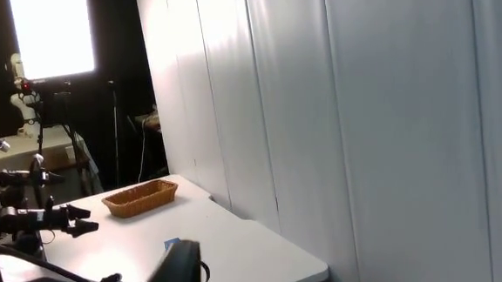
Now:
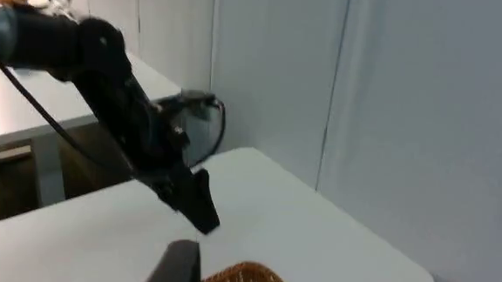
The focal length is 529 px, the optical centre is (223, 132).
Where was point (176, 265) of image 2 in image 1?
on the gripper
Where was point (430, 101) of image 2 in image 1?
out of view
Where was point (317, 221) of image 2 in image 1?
out of view
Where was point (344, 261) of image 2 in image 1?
out of view
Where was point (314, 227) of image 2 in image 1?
out of view
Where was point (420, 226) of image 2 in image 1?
out of view
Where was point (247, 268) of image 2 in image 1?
out of view
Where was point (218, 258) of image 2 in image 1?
out of view
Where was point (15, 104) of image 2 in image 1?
out of view
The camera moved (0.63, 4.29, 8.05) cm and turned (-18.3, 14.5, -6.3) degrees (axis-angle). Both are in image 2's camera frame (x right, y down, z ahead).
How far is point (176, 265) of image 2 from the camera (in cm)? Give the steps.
In image 1: it moves with the camera, so can't triangulate
Depth by eye ≈ 9.9 cm
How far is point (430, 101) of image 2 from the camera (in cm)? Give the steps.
In image 1: out of view, so can't triangulate
Depth by eye ≈ 75.0 cm
